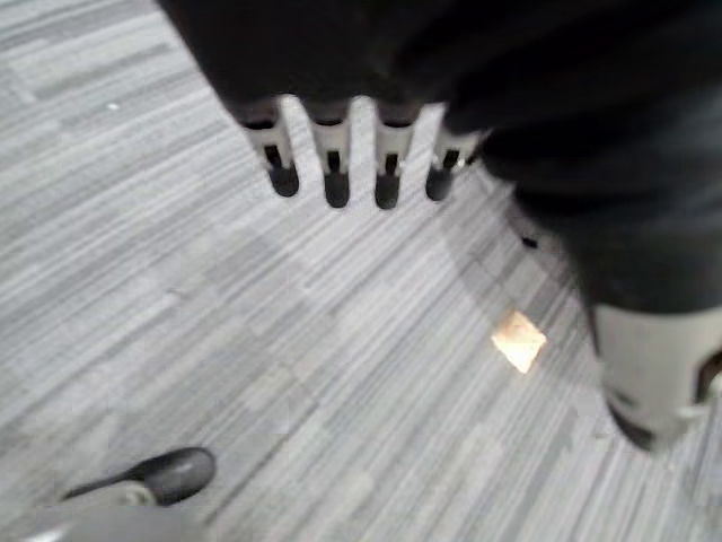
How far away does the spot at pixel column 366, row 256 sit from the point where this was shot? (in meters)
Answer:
0.608 meters
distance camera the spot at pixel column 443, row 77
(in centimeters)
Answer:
6.4 centimeters
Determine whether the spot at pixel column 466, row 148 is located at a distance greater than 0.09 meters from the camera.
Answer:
yes
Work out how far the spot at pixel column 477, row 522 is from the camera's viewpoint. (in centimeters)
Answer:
55.1 centimeters
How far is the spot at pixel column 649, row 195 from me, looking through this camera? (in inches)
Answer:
2.9 inches
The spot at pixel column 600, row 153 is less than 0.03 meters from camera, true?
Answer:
no
